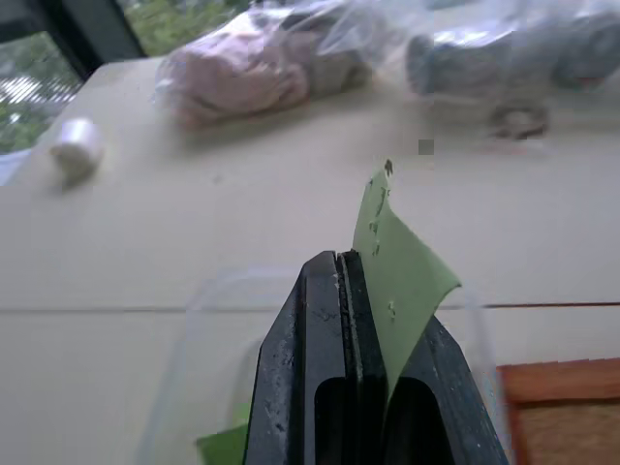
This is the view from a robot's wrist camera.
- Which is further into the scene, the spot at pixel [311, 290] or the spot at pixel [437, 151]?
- The spot at pixel [437, 151].
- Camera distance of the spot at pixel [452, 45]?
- 284mm.
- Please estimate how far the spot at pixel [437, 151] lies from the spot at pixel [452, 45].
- 79mm.
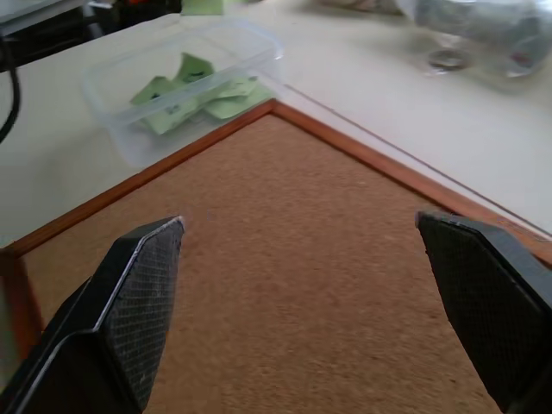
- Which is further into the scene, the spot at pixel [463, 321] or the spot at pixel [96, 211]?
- The spot at pixel [96, 211].
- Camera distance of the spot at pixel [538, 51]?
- 311mm.
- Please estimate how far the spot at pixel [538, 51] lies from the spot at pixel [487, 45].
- 43mm.
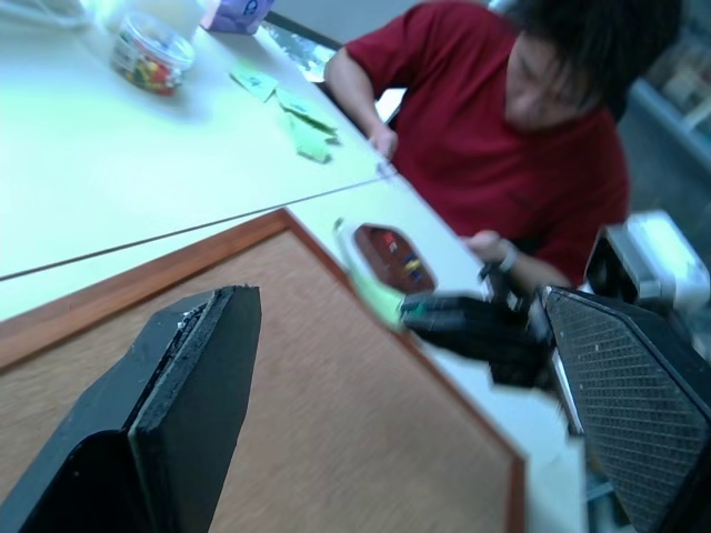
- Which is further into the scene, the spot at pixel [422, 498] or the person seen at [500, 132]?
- The person seen at [500, 132].
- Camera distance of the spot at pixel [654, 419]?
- 68mm.
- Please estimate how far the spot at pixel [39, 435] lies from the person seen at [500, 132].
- 796mm.
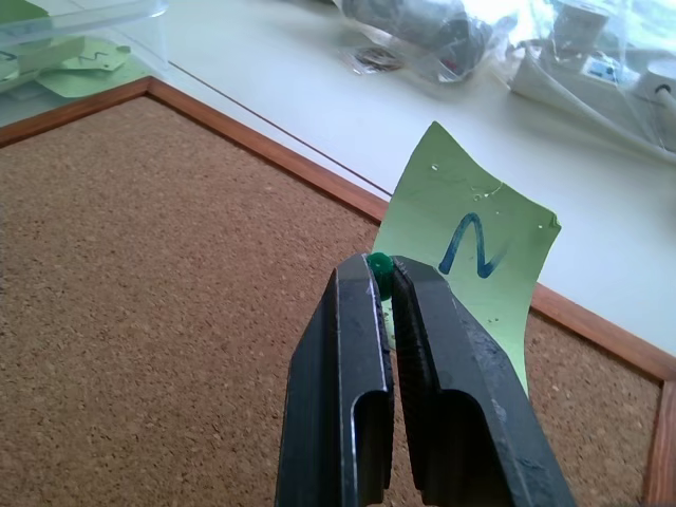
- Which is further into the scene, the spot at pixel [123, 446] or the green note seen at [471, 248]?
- The spot at pixel [123, 446].
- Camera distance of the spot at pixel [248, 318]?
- 184mm.
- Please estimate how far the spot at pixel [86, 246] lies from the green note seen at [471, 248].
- 180mm.
